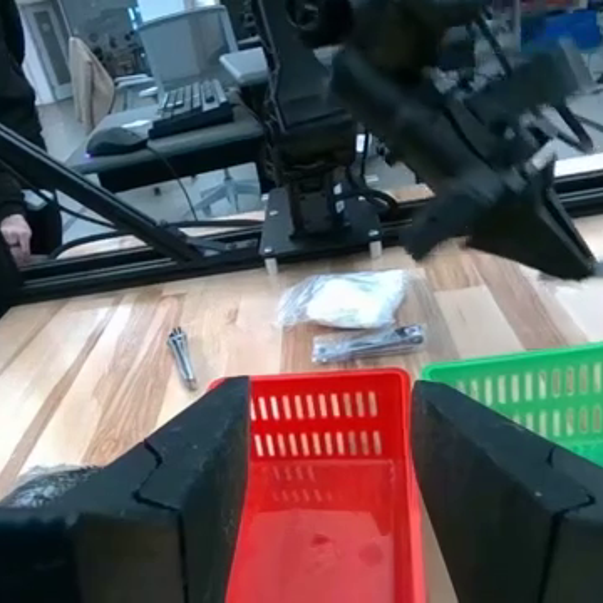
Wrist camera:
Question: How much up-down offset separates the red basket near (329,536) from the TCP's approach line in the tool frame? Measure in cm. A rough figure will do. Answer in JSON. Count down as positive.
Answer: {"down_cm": 16}

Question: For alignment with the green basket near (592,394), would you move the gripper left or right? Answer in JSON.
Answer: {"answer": "right"}

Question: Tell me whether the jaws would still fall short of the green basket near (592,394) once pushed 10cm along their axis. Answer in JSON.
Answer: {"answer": true}

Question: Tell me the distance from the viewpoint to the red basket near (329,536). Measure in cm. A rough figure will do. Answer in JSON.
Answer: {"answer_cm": 28}

